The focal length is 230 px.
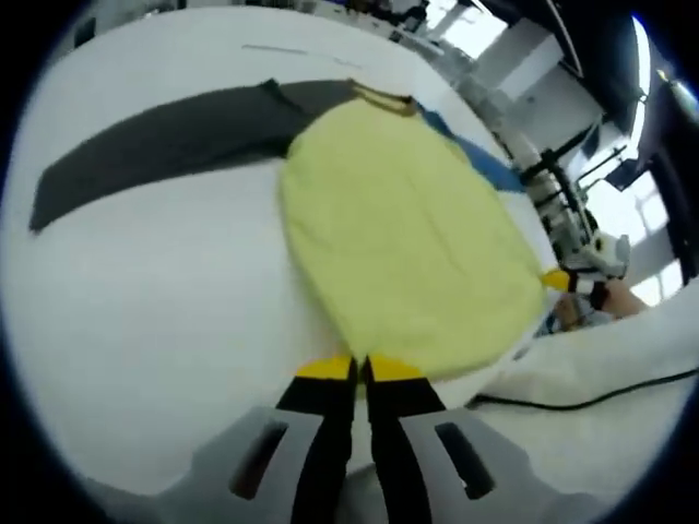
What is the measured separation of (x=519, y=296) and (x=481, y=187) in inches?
7.31

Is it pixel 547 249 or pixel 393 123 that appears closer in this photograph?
pixel 393 123

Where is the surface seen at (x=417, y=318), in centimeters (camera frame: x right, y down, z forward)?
(4.5, 4.6, 16.7)

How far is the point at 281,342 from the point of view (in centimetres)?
13.0

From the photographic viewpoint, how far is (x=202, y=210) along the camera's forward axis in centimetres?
13.5

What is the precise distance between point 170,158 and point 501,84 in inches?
176.11

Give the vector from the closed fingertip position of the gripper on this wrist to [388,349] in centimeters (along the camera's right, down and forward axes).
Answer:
(2.2, 1.1, 1.9)

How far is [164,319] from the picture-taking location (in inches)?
3.89

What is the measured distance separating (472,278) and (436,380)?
0.370 ft

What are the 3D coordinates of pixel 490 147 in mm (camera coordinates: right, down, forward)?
(373, -306, 523)

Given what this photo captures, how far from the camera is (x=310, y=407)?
0.214 feet

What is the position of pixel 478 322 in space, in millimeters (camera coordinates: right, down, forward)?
(119, 65, 201)

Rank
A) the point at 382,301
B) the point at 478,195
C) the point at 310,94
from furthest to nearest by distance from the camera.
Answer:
the point at 478,195 → the point at 310,94 → the point at 382,301

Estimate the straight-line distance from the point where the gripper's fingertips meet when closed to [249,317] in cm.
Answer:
6.5

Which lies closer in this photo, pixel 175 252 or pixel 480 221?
pixel 175 252

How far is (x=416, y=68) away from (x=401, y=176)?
0.681 m

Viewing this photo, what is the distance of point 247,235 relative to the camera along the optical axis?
14.5 cm

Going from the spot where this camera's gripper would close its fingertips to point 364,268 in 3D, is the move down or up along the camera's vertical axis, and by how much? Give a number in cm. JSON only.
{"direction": "up", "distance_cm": 4.2}

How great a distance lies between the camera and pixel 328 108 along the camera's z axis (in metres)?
0.243

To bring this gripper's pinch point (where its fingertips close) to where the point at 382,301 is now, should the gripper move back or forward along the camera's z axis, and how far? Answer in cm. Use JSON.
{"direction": "forward", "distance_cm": 3.7}

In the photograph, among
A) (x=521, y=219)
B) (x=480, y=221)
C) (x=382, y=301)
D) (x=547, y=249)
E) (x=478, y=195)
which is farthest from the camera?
(x=547, y=249)

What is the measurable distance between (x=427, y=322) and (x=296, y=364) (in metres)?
0.102

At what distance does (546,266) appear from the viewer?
0.401 meters

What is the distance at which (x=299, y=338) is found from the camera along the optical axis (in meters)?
0.136

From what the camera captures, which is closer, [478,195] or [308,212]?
[308,212]

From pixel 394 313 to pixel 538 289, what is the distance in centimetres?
30.7

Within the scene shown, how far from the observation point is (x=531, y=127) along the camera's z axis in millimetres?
2999
